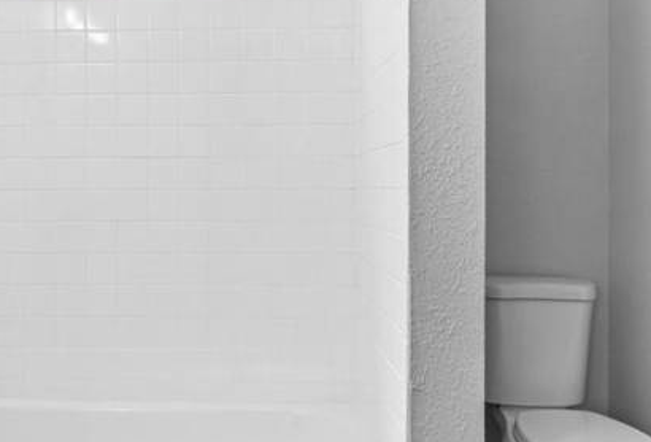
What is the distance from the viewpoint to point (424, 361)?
5.74ft

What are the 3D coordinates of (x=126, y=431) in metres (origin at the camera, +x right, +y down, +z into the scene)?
(-0.68, 0.71, 2.47)

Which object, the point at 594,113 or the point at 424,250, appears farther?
the point at 594,113

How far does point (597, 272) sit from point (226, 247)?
1.31 m

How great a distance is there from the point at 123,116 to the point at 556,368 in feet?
5.45

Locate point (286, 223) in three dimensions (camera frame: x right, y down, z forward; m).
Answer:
(-0.14, 0.01, 2.61)

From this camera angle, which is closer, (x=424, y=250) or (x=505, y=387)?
(x=424, y=250)

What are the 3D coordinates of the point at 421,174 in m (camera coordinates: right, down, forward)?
(0.22, -0.11, 1.74)

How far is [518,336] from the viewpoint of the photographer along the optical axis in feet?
8.06

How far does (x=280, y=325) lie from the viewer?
2617mm

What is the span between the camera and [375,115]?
2.22m

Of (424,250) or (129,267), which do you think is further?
(129,267)

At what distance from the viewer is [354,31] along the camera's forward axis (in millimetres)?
2601

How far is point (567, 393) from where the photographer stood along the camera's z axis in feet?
8.14

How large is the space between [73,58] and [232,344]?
1.15 meters

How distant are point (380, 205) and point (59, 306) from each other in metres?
1.22

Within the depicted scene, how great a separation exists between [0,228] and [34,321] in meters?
0.35

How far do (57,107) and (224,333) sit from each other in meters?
0.99

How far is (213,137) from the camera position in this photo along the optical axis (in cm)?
258

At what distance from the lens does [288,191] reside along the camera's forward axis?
2612 millimetres

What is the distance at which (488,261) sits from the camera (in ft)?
8.88
